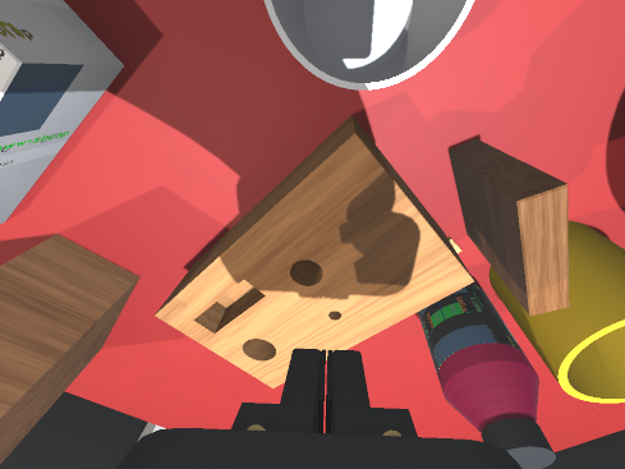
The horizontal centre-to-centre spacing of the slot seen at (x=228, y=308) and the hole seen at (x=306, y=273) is 6 centimetres.
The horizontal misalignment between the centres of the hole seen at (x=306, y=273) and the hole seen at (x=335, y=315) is 4 centimetres.
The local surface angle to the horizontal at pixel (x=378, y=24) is 0°.
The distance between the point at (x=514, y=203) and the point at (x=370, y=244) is 7 centimetres.
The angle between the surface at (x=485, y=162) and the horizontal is 90°.
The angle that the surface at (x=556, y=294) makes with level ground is 0°.
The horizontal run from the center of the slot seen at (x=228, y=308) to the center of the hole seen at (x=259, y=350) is 4 centimetres.
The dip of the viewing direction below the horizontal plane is 60°.
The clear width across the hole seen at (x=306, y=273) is 2 centimetres.
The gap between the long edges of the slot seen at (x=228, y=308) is 2 centimetres.
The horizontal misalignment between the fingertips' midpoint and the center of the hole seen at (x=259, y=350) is 8 centimetres.
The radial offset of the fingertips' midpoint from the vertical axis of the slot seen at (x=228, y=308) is 7 centimetres.
